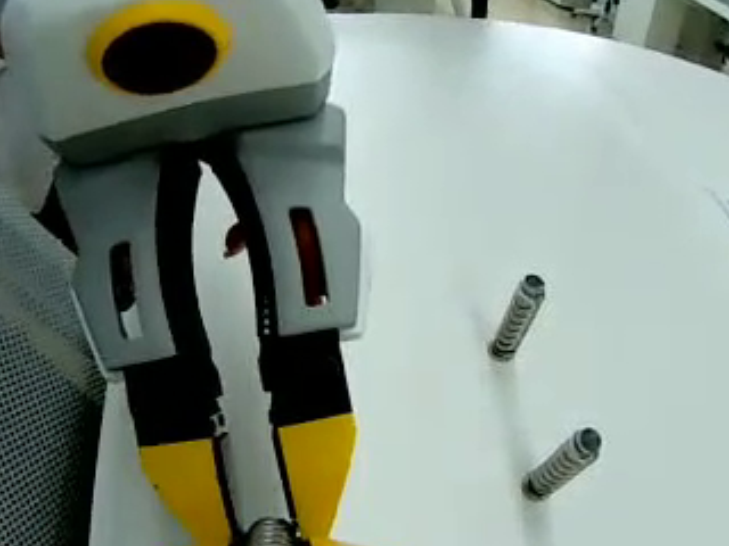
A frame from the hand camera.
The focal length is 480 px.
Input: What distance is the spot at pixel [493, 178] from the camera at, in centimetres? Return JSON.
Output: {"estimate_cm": 38.9}
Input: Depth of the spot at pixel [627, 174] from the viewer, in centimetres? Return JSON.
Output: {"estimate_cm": 42.4}
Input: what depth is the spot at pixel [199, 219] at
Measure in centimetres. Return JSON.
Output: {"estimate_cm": 33.2}
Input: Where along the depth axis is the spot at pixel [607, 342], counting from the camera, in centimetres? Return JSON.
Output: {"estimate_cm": 28.2}
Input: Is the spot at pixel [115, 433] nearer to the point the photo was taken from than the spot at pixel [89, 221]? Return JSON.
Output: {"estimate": false}
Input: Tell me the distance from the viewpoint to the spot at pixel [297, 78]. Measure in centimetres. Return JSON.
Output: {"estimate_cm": 10.3}
